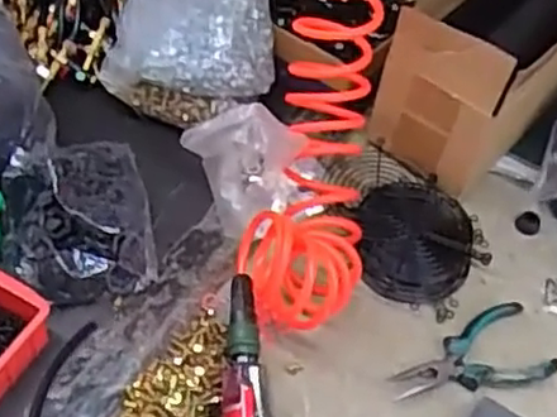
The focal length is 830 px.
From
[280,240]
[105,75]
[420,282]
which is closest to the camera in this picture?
[280,240]

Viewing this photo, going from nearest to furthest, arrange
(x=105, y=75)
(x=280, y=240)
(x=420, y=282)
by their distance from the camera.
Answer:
1. (x=280, y=240)
2. (x=420, y=282)
3. (x=105, y=75)

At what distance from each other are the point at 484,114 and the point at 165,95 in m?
0.329

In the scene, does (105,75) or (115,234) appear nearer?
(115,234)

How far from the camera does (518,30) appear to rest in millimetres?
853

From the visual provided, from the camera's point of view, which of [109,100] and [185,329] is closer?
[185,329]

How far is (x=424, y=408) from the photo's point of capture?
2.369 feet

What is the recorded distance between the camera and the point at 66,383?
71.1 cm

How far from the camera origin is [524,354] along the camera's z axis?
30.09 inches

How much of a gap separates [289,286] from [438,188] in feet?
0.645

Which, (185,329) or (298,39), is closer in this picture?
(185,329)

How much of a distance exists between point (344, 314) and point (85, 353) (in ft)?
0.787

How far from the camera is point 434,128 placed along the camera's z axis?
0.833 m

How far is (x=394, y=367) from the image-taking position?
746mm

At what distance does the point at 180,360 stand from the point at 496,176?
40.2 cm

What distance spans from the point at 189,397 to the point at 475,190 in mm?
380

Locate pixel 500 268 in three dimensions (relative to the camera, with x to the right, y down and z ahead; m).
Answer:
(0.222, 0.061, 0.838)

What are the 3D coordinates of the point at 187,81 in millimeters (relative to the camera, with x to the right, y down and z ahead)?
(-94, -131, 864)

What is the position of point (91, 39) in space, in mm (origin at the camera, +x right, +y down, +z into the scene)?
(-212, -191, 948)

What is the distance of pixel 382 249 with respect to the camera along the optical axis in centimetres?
81.2

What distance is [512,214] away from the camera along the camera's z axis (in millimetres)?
870

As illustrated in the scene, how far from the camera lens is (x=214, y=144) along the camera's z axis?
2.585ft

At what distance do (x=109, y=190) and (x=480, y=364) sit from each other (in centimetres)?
38.1
